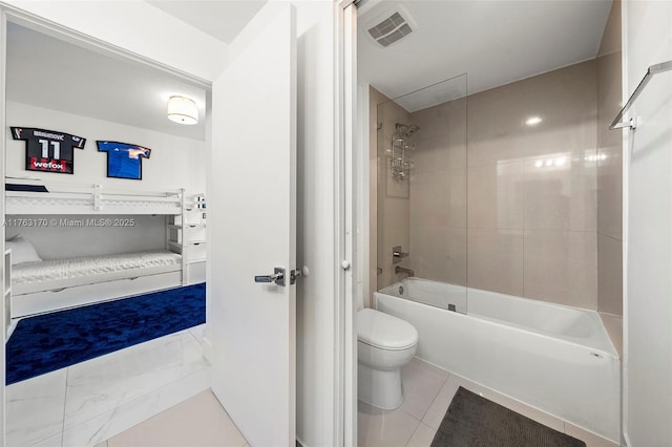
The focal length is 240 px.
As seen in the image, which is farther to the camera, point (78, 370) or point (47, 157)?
point (47, 157)

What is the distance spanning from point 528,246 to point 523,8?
162 cm

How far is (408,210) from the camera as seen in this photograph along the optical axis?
2.34m

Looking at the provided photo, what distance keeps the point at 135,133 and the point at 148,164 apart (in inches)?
18.0

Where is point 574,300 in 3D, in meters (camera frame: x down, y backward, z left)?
(0.58, -1.81, -1.79)

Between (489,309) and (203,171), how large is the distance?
4748mm

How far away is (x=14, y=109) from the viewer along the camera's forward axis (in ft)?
9.24

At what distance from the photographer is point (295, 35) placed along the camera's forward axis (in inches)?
36.8

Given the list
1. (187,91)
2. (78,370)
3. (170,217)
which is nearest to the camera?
(78,370)

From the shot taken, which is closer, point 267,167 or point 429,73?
point 267,167

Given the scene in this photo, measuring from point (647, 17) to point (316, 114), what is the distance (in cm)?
119

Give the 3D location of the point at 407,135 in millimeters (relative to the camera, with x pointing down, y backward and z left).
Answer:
(-845, -2324, -693)

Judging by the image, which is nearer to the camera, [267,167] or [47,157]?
[267,167]

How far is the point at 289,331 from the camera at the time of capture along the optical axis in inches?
37.3

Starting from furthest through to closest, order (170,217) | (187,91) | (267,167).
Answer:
(170,217) → (187,91) → (267,167)

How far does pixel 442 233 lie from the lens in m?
2.20

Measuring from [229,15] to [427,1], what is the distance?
3.65 feet

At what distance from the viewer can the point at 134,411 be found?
4.49ft

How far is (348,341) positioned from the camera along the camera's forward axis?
985 mm

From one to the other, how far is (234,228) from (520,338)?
1.77m

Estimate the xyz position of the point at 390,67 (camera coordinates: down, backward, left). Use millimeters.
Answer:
(-1189, -1840, -412)

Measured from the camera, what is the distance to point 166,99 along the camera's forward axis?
109 inches

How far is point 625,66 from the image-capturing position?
3.39 ft
